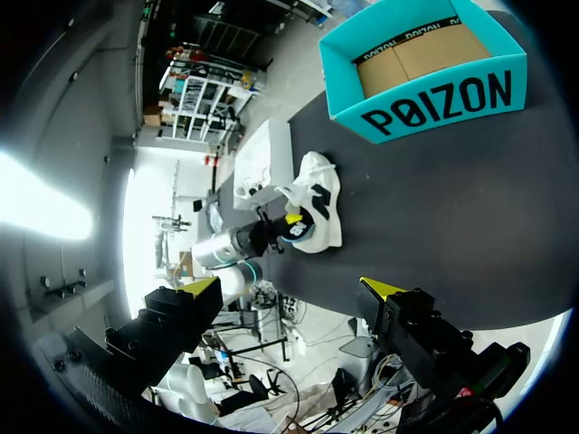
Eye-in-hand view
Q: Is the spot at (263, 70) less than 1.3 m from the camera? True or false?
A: False.
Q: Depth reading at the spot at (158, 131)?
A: Close to 3.982 m.
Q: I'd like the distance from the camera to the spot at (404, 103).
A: Around 0.236 m.
